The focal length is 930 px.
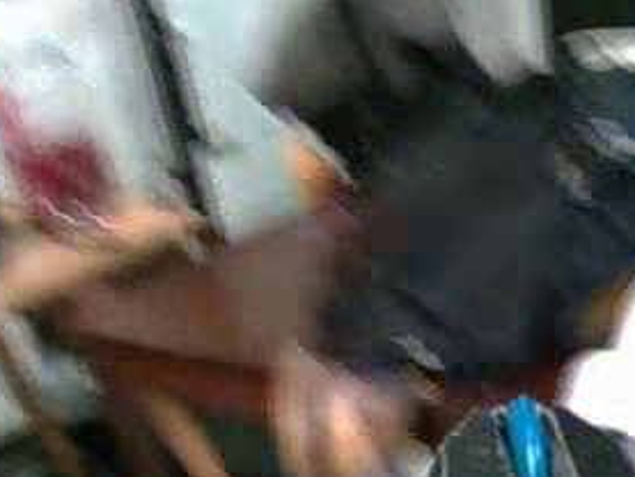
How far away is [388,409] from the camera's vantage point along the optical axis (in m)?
0.753

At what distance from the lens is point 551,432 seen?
0.096 meters

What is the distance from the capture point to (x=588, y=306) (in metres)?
0.728

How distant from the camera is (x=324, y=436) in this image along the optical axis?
77.3 cm

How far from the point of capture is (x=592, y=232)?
75.8 cm
